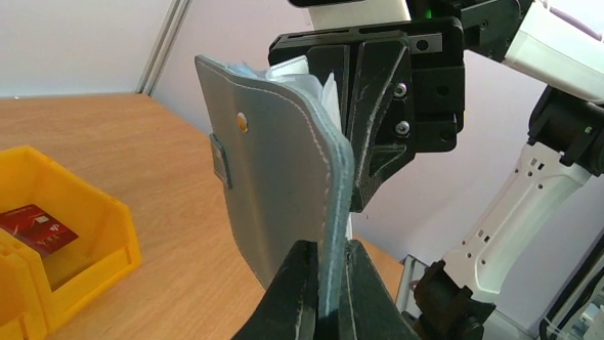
Q1. Must the red card go left or right to be in the horizontal centre of the picture? Format: JSON
A1. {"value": "right"}

Q2. Horizontally, is the gripper to the left or right of the yellow bin seen at <103, 220> in the frame? Format: JSON
A2. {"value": "right"}

